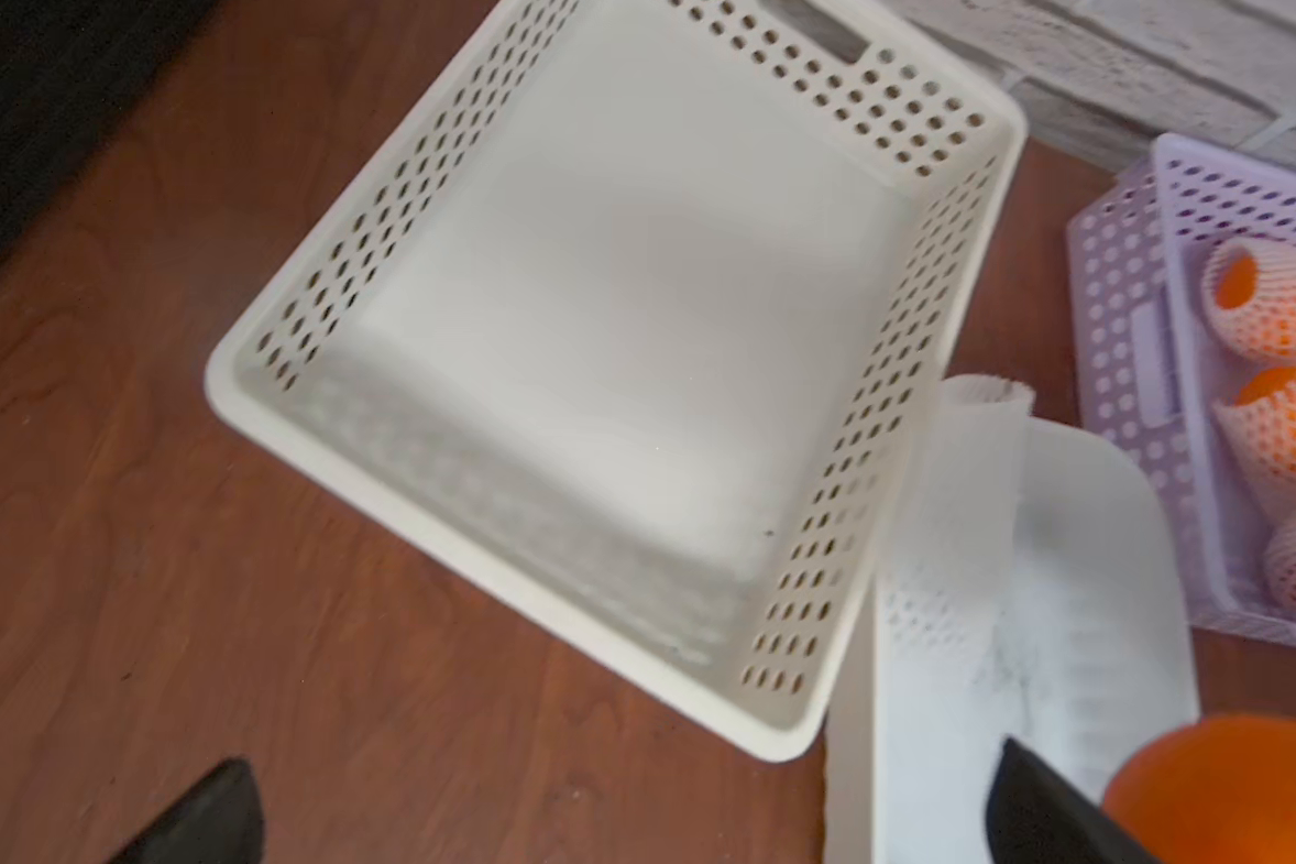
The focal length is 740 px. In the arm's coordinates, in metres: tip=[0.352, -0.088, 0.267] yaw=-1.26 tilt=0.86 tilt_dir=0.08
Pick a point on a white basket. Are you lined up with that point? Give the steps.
White basket: at (599, 342)
Where the gripper would land, going straight down: (485, 690)
Error right in the picture ≈ 0.050 m
Error up in the picture ≈ 0.158 m
Picture right, in the arm's axes = (cos(yaw), sin(yaw)) = (cos(-1.26), sin(-1.26)) = (0.306, -0.952)
Picture up, in the arm's axes = (-sin(yaw), cos(yaw)) = (0.952, 0.306)
Move = error right × picture right + error up × picture up = 0.050 × (0.306, -0.952) + 0.158 × (0.952, 0.306) = (0.166, 0.001) m
Goal = tip + move = (0.352, -0.088) + (0.166, 0.001) = (0.518, -0.087) m
Distance to move = √(0.166² + 0.001²) = 0.166 m
Lined up (within 0.02 m)? 0.166 ≥ 0.02, so no
